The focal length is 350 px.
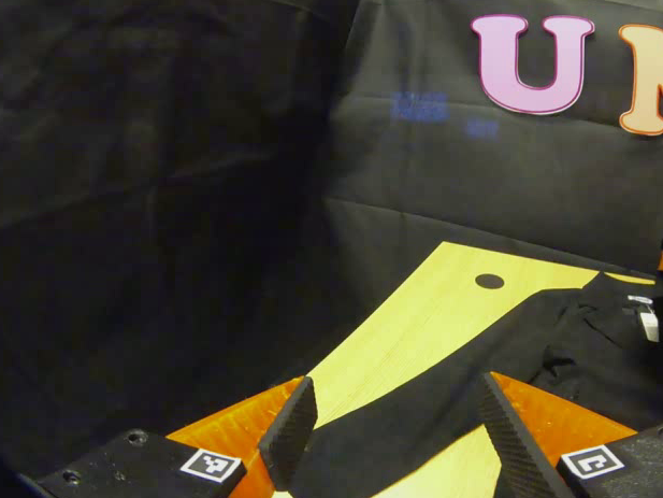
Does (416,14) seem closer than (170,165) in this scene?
No

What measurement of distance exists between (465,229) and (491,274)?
295 mm

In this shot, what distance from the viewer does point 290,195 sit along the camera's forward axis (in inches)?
32.36

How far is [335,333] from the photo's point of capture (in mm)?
1108

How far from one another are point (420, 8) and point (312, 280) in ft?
3.10

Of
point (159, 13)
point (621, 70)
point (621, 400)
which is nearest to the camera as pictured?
point (621, 400)

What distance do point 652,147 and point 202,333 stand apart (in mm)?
1041

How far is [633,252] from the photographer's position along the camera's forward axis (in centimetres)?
53.5

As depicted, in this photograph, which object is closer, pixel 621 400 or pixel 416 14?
pixel 621 400

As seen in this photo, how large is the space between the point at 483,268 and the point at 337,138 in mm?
582

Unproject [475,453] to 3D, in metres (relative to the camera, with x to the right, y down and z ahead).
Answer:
(0.115, 0.213, 0.233)

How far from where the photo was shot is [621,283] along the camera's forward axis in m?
0.43

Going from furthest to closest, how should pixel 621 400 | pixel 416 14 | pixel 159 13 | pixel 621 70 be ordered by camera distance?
1. pixel 416 14
2. pixel 621 70
3. pixel 159 13
4. pixel 621 400

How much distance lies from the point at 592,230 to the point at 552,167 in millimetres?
193

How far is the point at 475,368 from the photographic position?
33.1cm

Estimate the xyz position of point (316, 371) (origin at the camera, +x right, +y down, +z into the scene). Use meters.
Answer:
(-0.022, 0.157, 0.362)

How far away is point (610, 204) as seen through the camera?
0.55m

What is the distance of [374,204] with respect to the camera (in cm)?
93.8

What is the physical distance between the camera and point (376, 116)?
85.3cm

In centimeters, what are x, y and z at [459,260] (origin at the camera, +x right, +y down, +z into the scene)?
(24.0, 2.8, 61.0)

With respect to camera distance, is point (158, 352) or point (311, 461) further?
point (158, 352)

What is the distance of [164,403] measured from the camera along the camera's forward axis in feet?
1.85

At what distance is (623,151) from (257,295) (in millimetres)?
916
